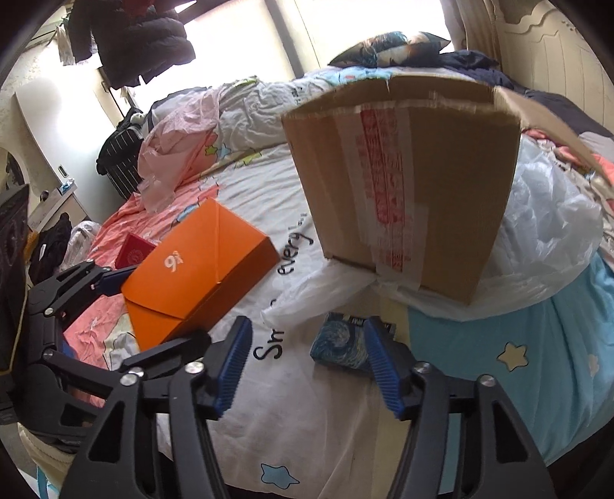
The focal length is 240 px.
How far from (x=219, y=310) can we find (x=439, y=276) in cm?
15.5

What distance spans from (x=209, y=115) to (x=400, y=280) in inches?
27.86

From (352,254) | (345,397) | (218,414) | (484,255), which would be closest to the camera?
(218,414)

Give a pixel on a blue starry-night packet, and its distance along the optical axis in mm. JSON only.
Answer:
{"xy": [342, 344], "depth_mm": 179}

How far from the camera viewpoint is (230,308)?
0.124 m

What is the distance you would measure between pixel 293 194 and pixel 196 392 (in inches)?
13.69

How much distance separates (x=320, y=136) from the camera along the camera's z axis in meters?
0.130

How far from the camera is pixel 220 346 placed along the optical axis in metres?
0.091

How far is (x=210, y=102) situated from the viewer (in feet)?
1.854

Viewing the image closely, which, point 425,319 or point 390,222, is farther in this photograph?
point 425,319

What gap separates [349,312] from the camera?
219 mm

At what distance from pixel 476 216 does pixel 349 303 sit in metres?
0.145

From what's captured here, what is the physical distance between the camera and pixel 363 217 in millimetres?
163

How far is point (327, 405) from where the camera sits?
168 mm

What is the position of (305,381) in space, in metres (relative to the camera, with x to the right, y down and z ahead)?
(-0.002, 0.103, 0.187)

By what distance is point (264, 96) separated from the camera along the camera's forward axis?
52.8cm

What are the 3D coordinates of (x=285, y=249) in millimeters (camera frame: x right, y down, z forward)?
(-27, -16, 288)

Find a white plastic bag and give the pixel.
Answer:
(545, 219)

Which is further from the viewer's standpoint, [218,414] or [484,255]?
[484,255]
